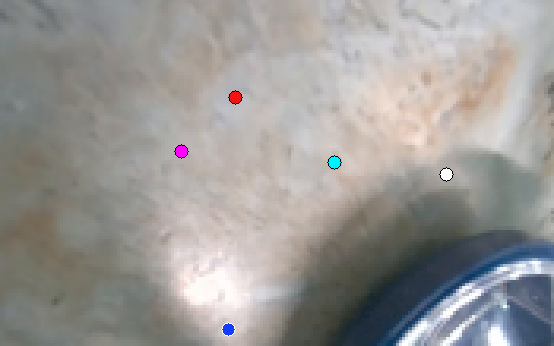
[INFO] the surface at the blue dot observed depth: 3.0 inches
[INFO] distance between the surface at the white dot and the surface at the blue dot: 2.0 inches
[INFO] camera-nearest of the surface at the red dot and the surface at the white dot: The surface at the red dot
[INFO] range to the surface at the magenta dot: 2.4 inches
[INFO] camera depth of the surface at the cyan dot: 3.0 inches
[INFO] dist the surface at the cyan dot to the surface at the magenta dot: 1.0 inches
